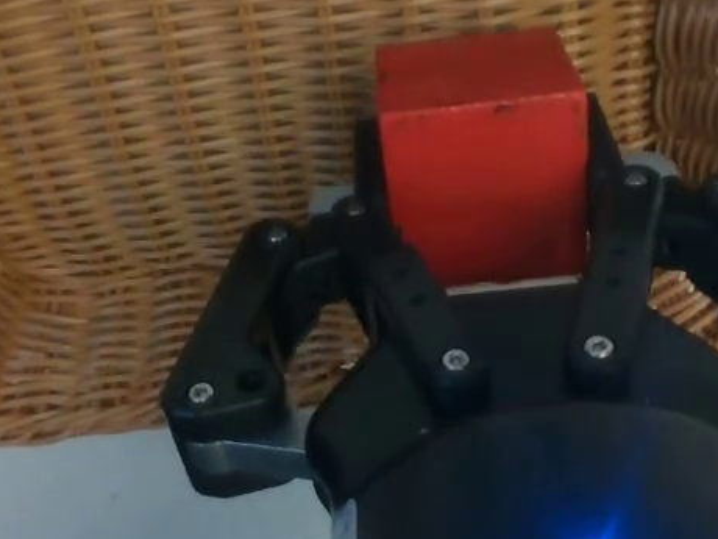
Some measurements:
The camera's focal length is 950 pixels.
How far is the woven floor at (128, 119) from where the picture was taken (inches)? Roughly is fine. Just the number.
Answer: 12
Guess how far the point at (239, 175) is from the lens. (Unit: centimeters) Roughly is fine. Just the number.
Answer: 33
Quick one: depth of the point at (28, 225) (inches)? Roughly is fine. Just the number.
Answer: 13
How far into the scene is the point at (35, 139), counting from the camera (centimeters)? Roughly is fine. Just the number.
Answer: 32
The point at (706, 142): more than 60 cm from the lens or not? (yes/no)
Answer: no
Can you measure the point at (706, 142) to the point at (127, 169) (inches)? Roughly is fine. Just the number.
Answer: 7
